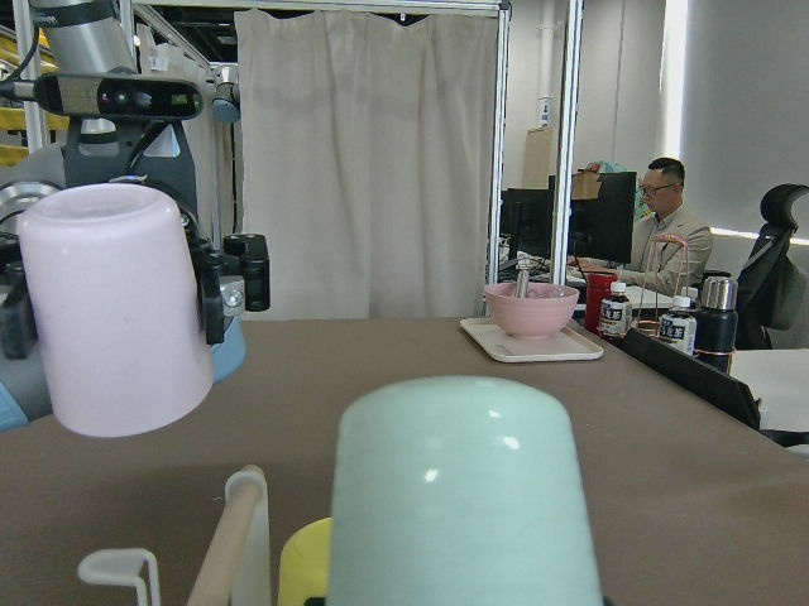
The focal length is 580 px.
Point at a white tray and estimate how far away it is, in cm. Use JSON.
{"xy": [563, 346], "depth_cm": 114.7}
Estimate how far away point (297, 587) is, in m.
0.25
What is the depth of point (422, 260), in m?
1.98
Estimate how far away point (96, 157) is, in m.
0.38
